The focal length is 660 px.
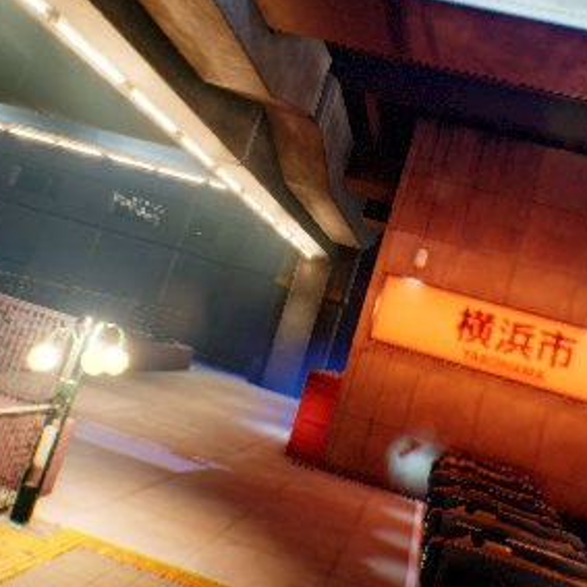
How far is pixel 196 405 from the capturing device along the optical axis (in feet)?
64.5

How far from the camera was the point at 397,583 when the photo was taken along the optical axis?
362 inches

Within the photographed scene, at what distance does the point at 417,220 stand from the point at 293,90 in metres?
4.72

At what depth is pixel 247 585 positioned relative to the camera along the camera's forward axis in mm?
7822

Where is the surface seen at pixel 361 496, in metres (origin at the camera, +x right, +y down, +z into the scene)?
(1.46, 4.03, 13.87)

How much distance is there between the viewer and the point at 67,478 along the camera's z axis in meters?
9.91

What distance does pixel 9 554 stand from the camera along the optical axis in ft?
23.0

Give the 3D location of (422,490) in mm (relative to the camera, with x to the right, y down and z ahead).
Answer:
(2971, 4369, 15301)

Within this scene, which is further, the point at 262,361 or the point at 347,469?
the point at 262,361

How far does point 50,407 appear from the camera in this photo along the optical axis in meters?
8.00

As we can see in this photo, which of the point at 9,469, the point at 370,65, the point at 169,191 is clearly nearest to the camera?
the point at 9,469

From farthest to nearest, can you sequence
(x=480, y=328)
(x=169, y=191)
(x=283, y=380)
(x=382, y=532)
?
(x=169, y=191)
(x=283, y=380)
(x=480, y=328)
(x=382, y=532)

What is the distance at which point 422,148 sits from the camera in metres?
16.1

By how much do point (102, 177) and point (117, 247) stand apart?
4934mm

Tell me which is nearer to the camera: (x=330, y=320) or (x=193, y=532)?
(x=193, y=532)

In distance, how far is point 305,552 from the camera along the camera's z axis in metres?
9.47

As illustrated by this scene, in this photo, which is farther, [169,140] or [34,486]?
[169,140]

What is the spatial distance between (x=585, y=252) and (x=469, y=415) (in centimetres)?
472

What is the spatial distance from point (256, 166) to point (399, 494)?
8514mm

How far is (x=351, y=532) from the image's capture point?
1109 cm

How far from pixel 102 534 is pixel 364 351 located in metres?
8.72

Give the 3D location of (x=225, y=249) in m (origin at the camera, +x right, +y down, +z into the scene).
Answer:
(-4.41, -3.13, 45.39)

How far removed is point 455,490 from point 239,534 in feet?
12.1
